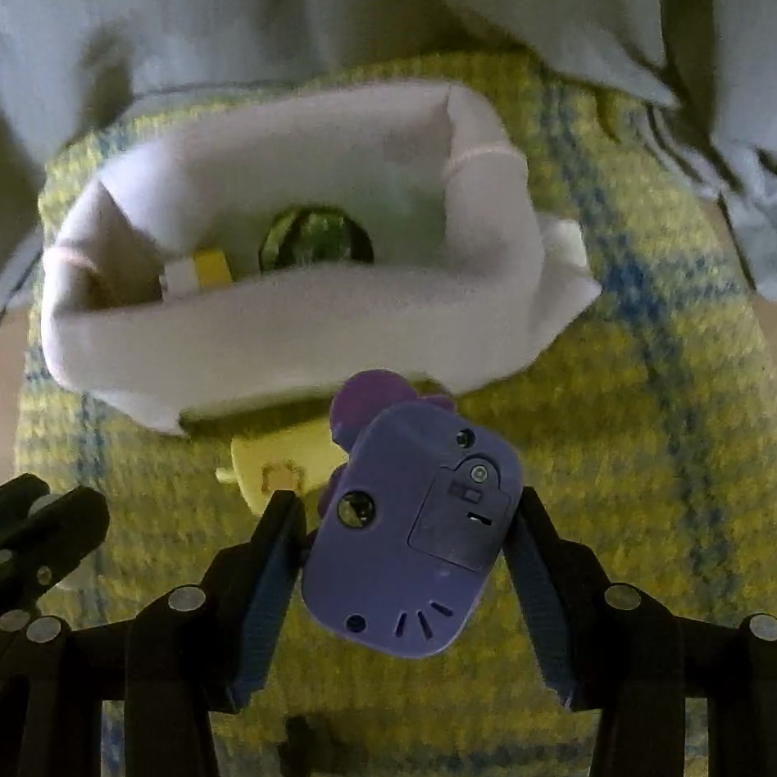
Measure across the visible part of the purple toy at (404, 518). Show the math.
Real size ≈ 4.0 cm
Endpoints: (326, 489), (497, 553)
Size in pixels = sqrt((497 - 326)^2 + (553 - 489)^2) = 183 px
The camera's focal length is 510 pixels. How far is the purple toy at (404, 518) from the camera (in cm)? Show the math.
Distance = focal length * real size / size in pixels = 510 * 4.0 / 183 = 11.1 cm
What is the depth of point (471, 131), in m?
0.211
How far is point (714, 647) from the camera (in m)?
0.064
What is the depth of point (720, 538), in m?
0.227
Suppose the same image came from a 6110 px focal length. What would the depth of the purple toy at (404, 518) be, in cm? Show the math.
Distance = focal length * real size / size in pixels = 6110 * 4.0 / 183 = 133.6 cm
